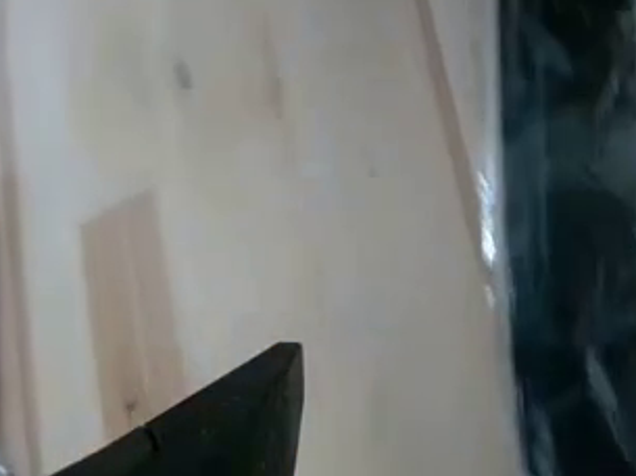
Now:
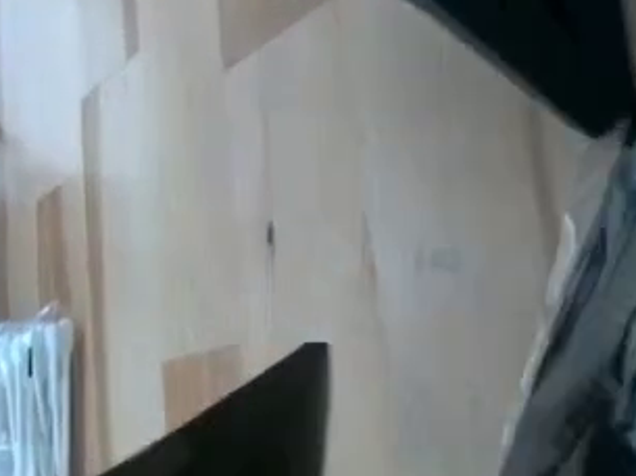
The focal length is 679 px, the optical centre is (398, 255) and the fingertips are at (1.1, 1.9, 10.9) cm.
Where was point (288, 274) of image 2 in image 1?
[201, 111]
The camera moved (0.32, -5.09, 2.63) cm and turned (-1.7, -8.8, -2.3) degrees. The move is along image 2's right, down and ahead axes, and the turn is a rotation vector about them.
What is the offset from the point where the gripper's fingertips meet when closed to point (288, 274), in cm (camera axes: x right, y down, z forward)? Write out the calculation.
In image 1: (201, 111)
Lens distortion: small
Without the rotation = (201, 111) rotated by (1.7, 8.8, 2.3) degrees = (315, 89)
Shift in y = 89 - 274 = -185 px
Pixels from centre = 89 - 255 = -166 px
Depth = (focal length * move down - pixels from centre * move ahead) / shift = (679 * (-5.09) - (-166) * 2.63) / (-185) = (-3456.11 - (-436.58)) / (-185) = -3019.53 / (-185) = 16.3 cm
Right of the camera = (x - centre x) * depth / focal length = (288 - 398) * 16.3 / 679 = -2.6 cm
Down from the camera = (y - centre y) * depth / focal length = (274 - 255) * 16.3 / 679 = 0.5 cm
Offset = (right, down, depth) - fingertips = (-2.6, 0.5, 16.3) - (1.1, 1.9, 10.9) = (-3.7, -1.4, 5.4) cm
Between the fingers? no
